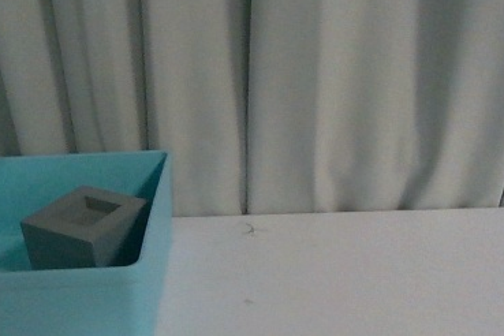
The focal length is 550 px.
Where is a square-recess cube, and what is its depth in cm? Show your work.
Pixel: (84, 228)
Endpoints: (22, 228), (134, 228)
Apparent span = 134 − 22 = 112 px
Real span ≈ 10.5 cm
Distance from the camera = focal length × real span ÷ apparent span = 550 × 10.5 ÷ 112 = 51.6 cm
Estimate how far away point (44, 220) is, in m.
0.514
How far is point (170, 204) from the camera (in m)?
0.603
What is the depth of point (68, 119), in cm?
63.1
